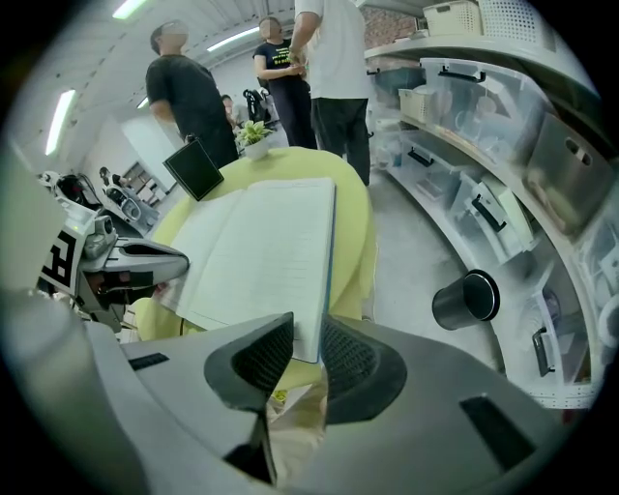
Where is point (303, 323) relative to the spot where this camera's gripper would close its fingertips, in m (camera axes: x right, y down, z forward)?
(0.002, 0.010, 0.003)

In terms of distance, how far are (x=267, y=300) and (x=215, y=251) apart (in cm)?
10.5

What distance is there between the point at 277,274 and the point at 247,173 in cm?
27.6

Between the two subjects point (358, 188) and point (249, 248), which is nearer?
point (249, 248)

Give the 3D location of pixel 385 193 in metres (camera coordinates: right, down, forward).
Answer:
(0.615, -0.418, 1.072)

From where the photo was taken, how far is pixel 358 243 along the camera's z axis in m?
0.142

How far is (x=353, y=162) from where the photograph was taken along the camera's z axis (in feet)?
3.031

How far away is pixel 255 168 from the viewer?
303 mm

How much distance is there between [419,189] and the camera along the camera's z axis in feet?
2.571

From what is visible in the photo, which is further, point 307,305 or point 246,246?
point 246,246

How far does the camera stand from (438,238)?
2.529 ft

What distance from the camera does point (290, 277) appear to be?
0.133 m

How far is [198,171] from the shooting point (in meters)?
0.260

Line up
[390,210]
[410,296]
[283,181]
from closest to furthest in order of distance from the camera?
1. [283,181]
2. [410,296]
3. [390,210]

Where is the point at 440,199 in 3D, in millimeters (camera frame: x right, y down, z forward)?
(761, -266, 660)

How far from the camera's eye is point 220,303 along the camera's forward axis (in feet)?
0.428

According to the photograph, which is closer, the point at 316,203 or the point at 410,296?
the point at 316,203

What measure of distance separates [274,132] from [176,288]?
4.220m

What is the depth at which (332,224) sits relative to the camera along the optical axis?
6.24 inches

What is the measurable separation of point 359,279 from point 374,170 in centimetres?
148.4

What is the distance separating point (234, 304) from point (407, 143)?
1.050m

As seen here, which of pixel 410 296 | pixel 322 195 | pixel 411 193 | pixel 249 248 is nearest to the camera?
pixel 249 248

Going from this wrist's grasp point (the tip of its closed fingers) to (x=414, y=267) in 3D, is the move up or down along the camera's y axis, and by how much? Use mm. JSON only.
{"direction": "down", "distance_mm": 73}

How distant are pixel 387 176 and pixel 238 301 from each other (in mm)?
1487

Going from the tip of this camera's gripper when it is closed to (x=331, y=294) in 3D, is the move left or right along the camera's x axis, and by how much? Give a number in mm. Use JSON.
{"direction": "right", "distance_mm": 26}

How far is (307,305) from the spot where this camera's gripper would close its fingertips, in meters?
0.012

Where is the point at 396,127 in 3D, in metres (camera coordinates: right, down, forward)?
(0.778, -1.064, 0.985)
